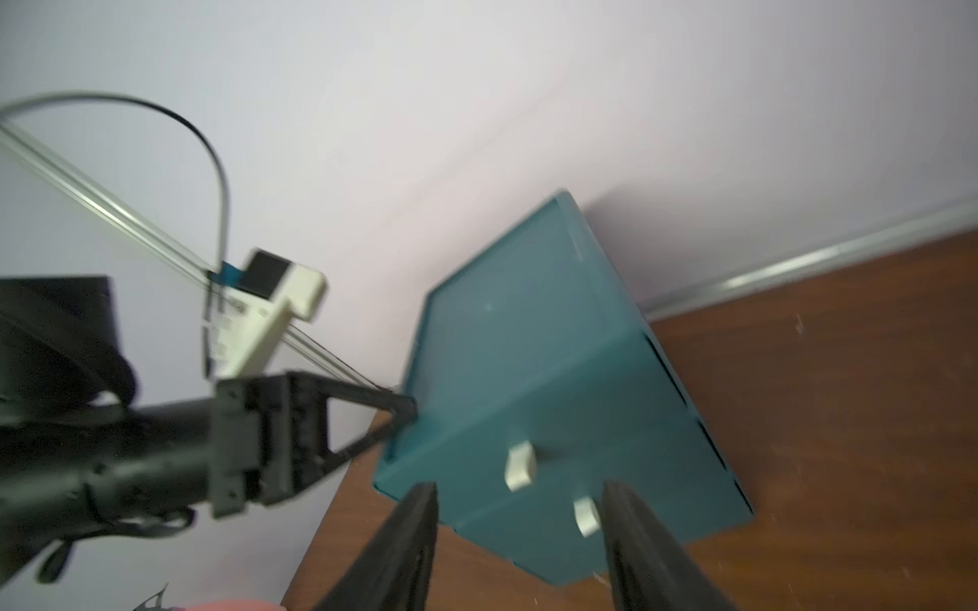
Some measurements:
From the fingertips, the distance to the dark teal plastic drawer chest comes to 0.09 metres.
